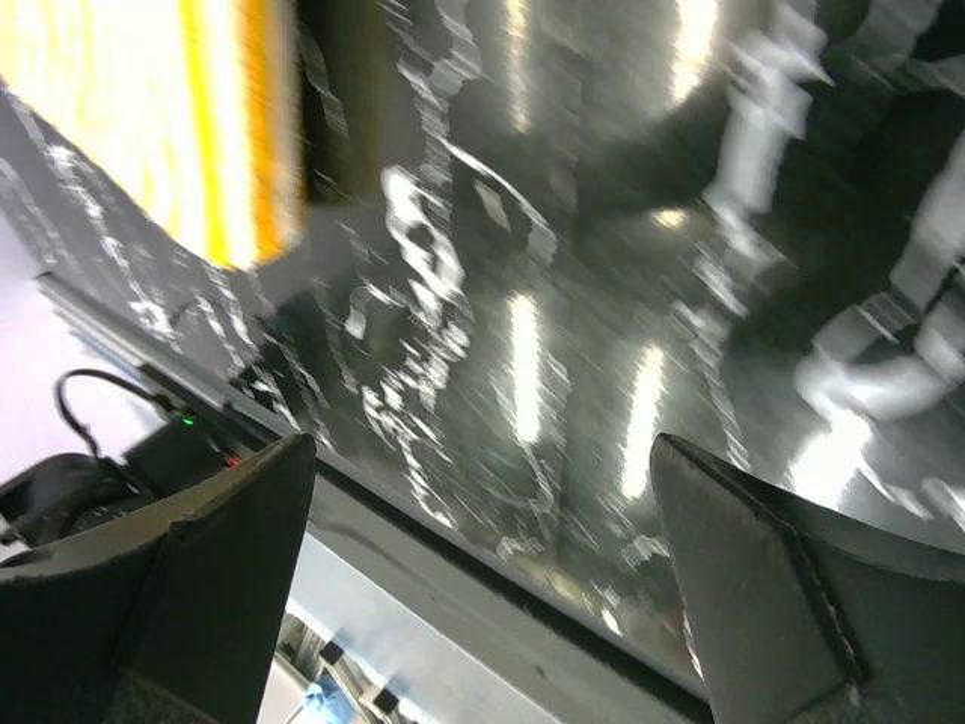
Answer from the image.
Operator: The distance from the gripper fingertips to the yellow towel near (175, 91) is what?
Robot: About 140 mm.
